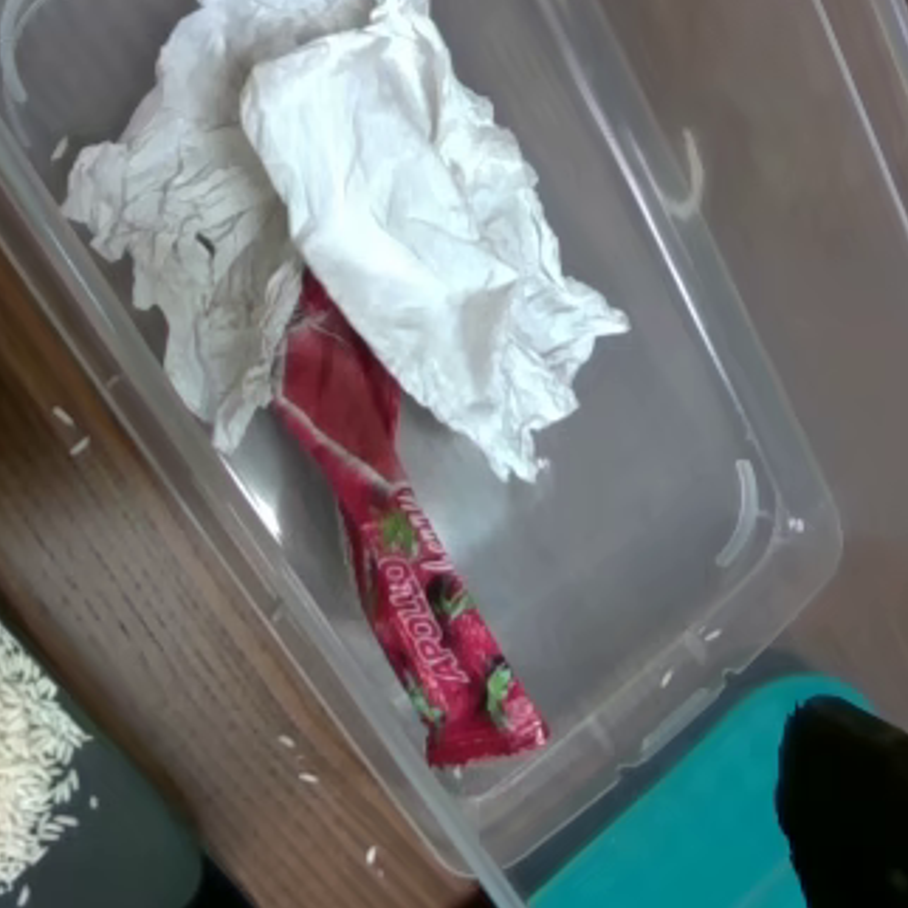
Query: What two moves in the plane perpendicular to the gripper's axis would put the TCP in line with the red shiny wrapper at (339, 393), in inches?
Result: It's 0.1 inches to the left and 1.2 inches down.
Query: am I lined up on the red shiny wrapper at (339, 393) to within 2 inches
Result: yes
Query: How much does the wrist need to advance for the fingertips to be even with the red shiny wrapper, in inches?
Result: About 5.9 inches along the axis.
